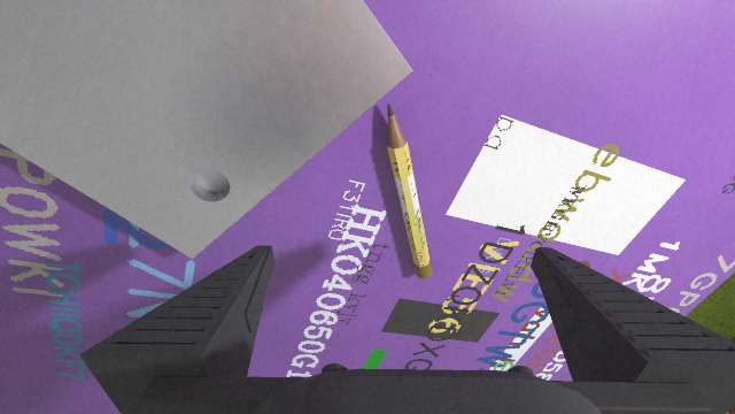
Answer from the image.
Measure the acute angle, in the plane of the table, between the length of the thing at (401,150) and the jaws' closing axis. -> Roughly 77 degrees.
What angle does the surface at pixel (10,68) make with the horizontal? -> Roughly 0 degrees.
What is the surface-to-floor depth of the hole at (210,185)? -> Roughly 0.8 cm.
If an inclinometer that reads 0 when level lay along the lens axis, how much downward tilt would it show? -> Roughly 55 degrees.
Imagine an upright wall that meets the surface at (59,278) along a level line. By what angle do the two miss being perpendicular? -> Roughly 0 degrees.
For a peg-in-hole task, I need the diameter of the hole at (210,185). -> Roughly 1.5 cm.
